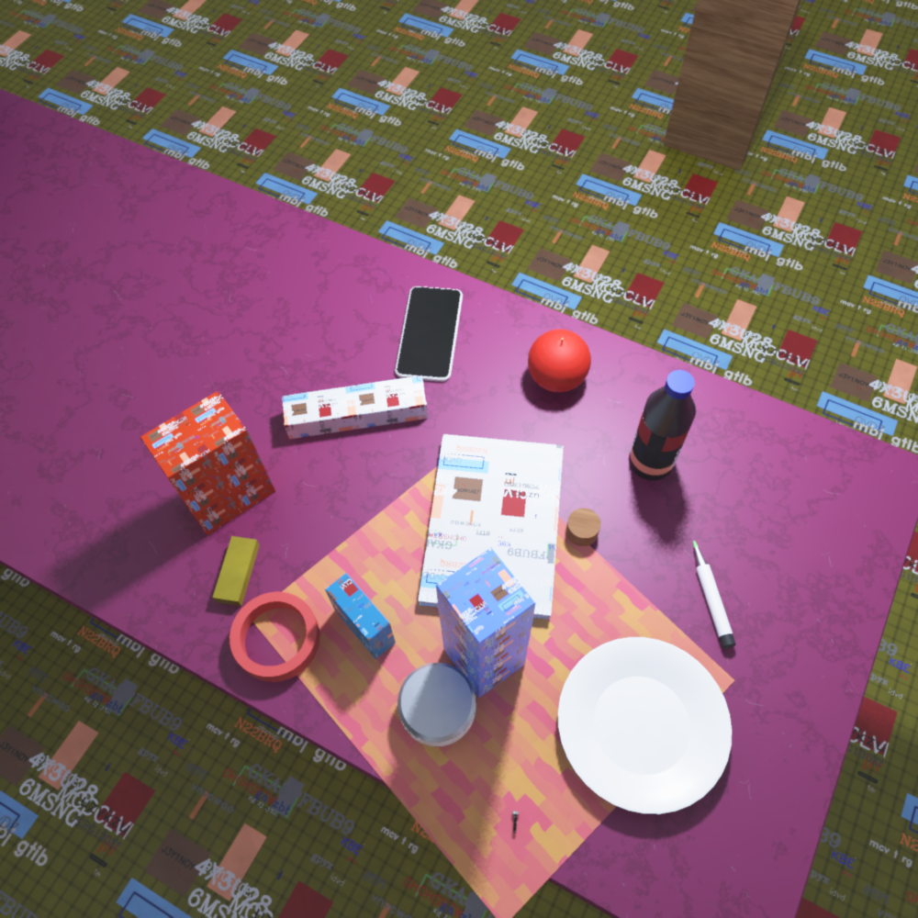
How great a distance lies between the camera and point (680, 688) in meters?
0.949

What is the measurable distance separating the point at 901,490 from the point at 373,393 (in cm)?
68.1

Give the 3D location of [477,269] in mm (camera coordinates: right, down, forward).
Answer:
(47, -476, 2138)

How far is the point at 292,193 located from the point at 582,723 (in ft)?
5.824

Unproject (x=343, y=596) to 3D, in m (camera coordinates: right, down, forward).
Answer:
(-0.127, 0.151, 0.939)

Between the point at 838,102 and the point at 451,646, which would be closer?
the point at 451,646

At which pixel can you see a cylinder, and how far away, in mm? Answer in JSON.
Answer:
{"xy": [583, 527], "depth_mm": 1025}

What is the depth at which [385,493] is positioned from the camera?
1081 mm

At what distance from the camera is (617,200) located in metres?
2.240

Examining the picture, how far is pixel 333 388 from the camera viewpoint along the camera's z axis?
111.6 centimetres

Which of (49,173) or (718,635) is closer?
(718,635)

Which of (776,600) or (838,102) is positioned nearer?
(776,600)

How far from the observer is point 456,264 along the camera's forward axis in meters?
2.146

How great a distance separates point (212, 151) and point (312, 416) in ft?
5.168

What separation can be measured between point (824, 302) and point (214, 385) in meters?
1.544

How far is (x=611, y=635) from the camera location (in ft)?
3.237

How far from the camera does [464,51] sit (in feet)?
8.335

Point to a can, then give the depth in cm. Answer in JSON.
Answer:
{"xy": [437, 704], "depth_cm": 91.9}

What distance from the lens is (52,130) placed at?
141.5 cm
